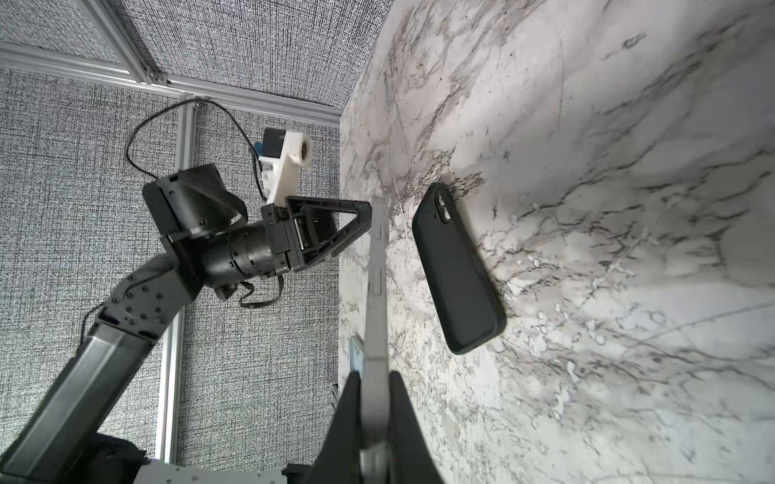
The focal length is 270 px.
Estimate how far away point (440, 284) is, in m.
0.286
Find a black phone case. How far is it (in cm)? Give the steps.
Pixel: (472, 316)
Edge pixels: (428, 187), (480, 343)
Span in pixels = √((480 − 428)² + (343 − 187)²) = 164 px
Real span ≈ 15.4 cm
Depth = focal length × real span ÷ span in pixels = 270 × 15.4 ÷ 164 = 25.4 cm
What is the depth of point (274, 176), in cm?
28.2
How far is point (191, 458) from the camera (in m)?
0.636
